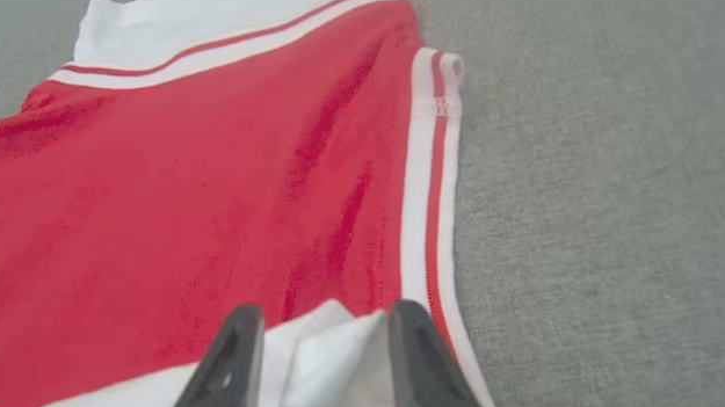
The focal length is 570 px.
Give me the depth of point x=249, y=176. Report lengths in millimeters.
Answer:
It's roughly 191 millimeters from the lens.
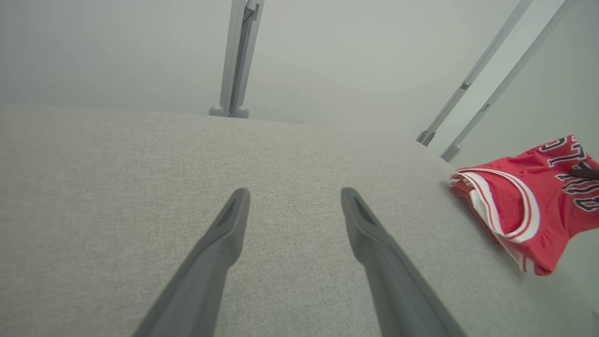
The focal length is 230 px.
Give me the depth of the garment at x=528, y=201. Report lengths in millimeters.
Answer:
It's roughly 317 millimeters from the lens.
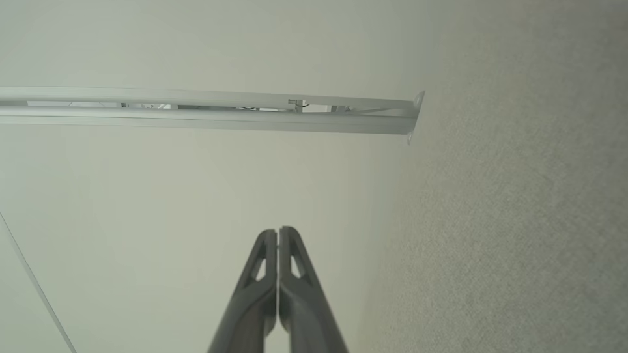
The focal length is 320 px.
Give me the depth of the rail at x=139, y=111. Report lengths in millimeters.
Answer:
It's roughly 578 millimeters from the lens.
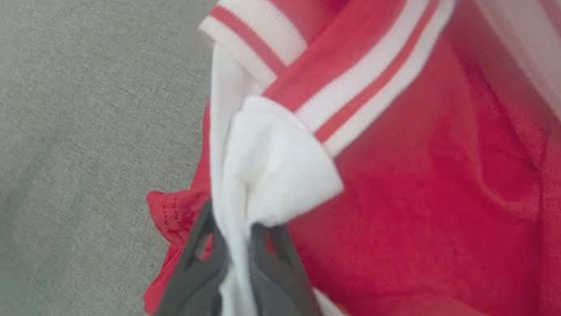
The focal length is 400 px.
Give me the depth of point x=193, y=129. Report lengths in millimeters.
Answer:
It's roughly 215 millimeters from the lens.
